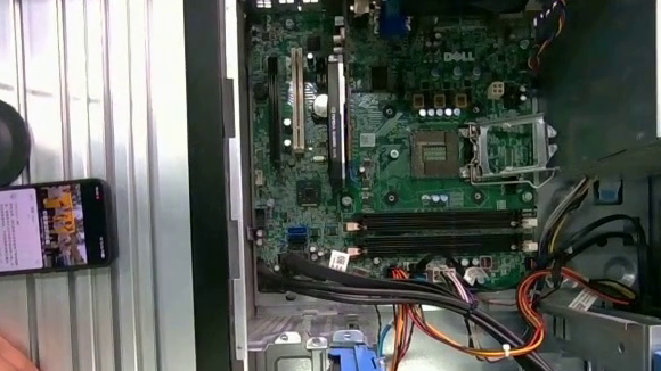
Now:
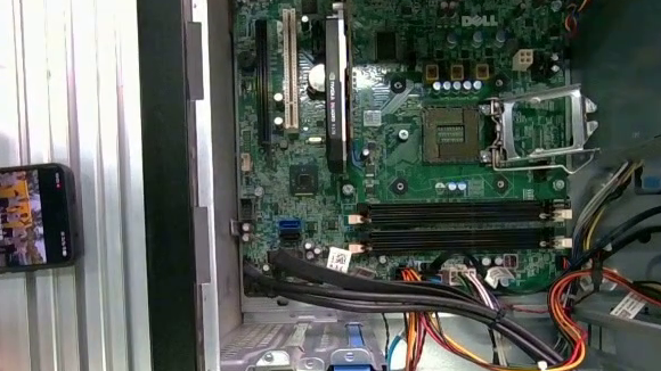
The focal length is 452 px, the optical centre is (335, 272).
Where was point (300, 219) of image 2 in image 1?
[305, 226]
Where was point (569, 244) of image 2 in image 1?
[535, 247]
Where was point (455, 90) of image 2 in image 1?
[438, 116]
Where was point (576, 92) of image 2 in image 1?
[540, 120]
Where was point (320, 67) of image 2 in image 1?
[323, 97]
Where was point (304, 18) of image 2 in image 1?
[310, 55]
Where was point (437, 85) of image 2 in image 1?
[422, 112]
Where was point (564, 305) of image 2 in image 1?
[531, 300]
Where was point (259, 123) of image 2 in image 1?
[270, 144]
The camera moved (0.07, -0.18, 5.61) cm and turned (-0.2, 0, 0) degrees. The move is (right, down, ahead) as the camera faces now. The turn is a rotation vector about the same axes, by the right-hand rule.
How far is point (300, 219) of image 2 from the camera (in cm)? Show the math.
In image 1: (305, 226)
Lens distortion: small
Corrected for the turn = (305, 226) rotated by (0.2, 0, 0) degrees = (305, 224)
Parallax in x = 305 - 300 = 5 px, too small to triangulate
Depth by eye ≈ 33.2 cm
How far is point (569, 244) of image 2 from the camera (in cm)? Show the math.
In image 1: (535, 247)
Lens distortion: small
Corrected for the turn = (535, 247) rotated by (0.2, 0, 0) degrees = (535, 245)
Parallax in x = 535 - 569 = -34 px
Pixels from centre = 535 - 335 = 200 px
Depth = (focal length · move right - pixels from centre · move ahead) / parallax = (452 · 0.07 - 200 · 5.61) / (-34) = (31.64 - 1122) / (-34) = -1090.36 / (-34) = 32.1 cm
